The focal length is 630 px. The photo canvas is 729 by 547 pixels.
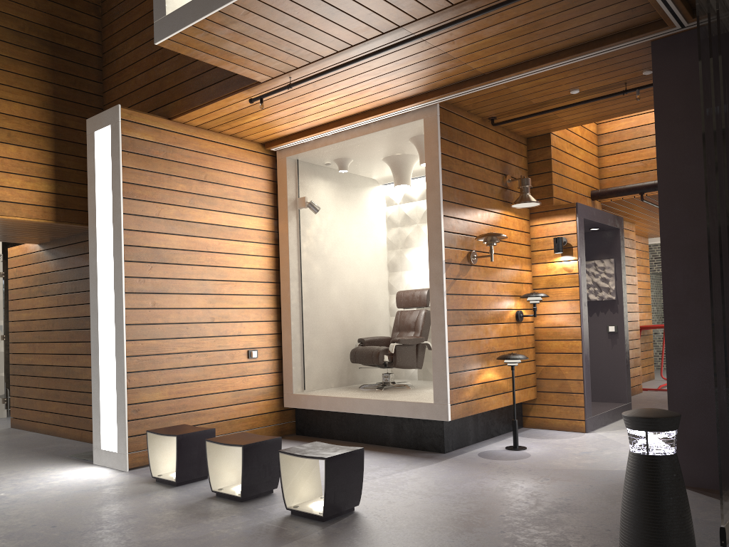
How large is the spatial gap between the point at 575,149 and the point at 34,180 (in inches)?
220

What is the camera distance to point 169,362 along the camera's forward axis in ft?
18.3

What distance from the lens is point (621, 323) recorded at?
7.31 metres

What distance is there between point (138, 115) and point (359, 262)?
293cm

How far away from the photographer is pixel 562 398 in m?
6.44

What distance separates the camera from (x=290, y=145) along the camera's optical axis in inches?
252

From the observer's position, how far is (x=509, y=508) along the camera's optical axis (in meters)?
3.89

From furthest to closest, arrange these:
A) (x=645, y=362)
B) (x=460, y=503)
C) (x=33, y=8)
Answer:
(x=645, y=362) > (x=33, y=8) > (x=460, y=503)

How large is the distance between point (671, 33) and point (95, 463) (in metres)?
5.61

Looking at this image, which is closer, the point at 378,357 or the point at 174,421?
the point at 174,421

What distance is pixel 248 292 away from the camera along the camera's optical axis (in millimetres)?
6318

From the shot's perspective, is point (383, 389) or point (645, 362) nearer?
point (383, 389)

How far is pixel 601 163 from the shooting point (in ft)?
24.9

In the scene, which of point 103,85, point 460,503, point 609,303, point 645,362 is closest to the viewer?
point 460,503

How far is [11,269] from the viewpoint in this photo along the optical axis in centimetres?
792

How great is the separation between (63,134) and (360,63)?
10.8 ft

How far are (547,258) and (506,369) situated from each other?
129 cm

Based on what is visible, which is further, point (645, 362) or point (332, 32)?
point (645, 362)

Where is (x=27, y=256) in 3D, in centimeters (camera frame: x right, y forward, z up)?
(-408, 763, 59)

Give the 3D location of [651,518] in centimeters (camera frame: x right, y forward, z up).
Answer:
(136, 299, -101)

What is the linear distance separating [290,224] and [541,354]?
2.94 m

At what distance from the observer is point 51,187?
603cm

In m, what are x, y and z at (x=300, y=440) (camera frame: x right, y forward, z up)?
(-0.65, 6.40, -1.38)
